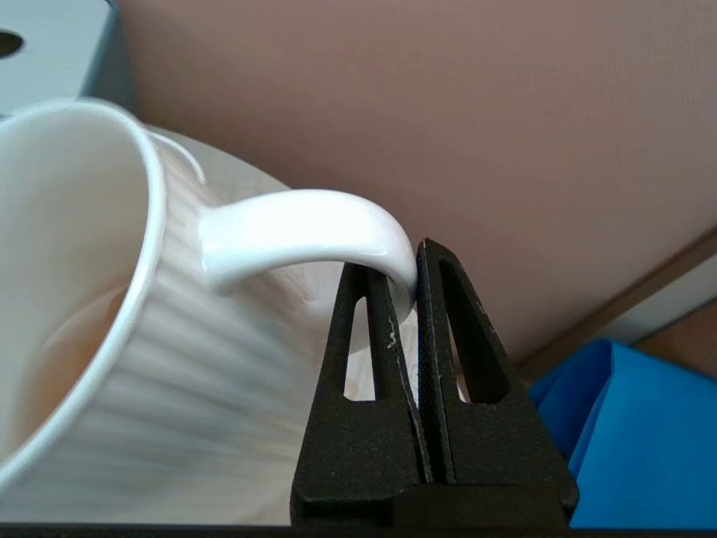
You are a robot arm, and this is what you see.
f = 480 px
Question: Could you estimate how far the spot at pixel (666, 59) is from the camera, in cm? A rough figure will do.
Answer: 30 cm

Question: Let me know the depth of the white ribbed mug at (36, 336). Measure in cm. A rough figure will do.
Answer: 14 cm

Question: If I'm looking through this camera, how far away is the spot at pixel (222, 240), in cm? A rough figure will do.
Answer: 8 cm

